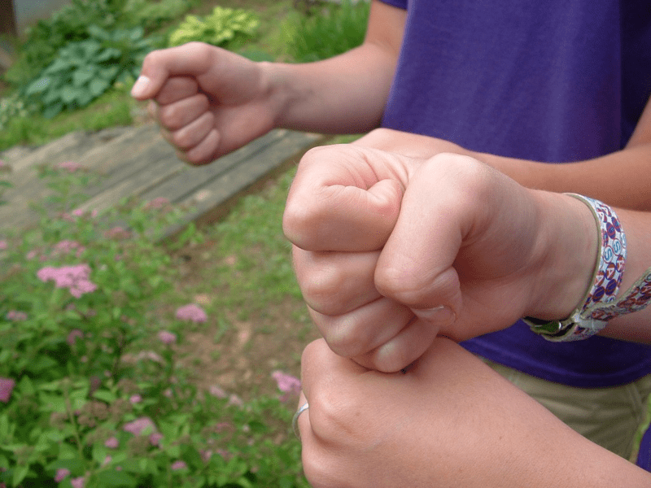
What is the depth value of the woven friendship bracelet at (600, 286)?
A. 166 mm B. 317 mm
B
